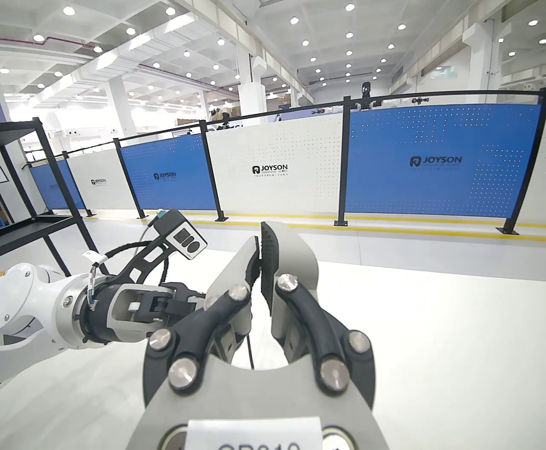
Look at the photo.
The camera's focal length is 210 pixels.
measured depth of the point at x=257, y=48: 4.17 m
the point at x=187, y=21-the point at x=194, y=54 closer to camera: The point at x=187, y=21
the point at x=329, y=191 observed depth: 2.16 m
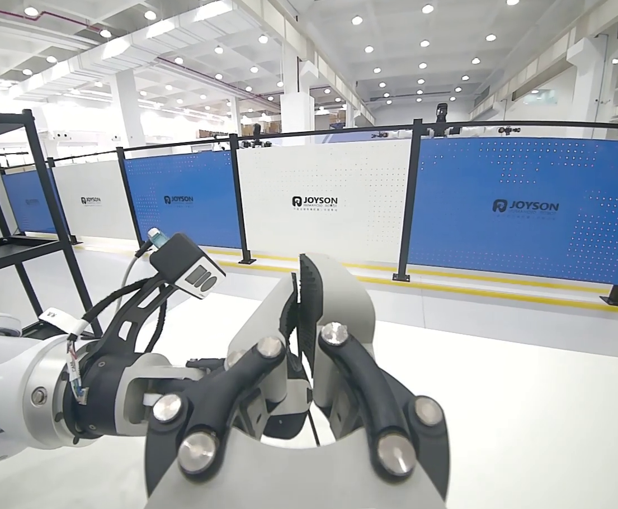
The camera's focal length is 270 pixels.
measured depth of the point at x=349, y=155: 2.13 m
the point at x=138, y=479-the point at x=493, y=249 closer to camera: The point at x=138, y=479
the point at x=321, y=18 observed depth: 4.17 m
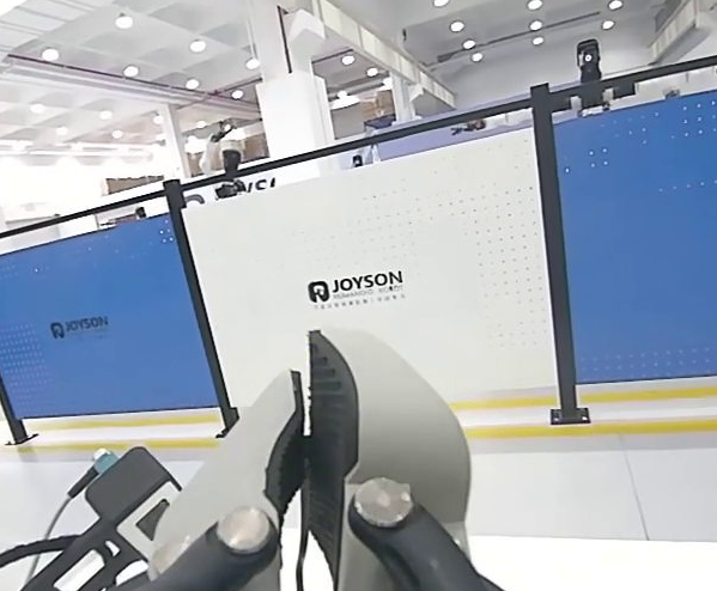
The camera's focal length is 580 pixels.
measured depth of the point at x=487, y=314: 2.26 m
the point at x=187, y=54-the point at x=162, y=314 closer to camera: The point at x=162, y=314
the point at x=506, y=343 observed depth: 2.26 m
